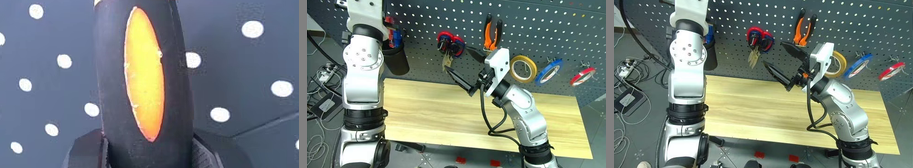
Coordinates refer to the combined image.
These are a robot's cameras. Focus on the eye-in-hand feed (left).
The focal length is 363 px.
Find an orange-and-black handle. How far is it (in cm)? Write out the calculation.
Pixel: (145, 132)
Edges: (107, 138), (192, 129)
Apparent size = sqrt((192 - 107)**2 + (138 - 129)**2) = 85 px
Real size ~ 2.0 cm
Depth = focal length * real size / apparent size = 363 * 2.0 / 85 = 8.5 cm
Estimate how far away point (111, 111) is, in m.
0.087
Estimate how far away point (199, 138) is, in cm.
8.5
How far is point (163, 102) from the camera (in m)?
0.084
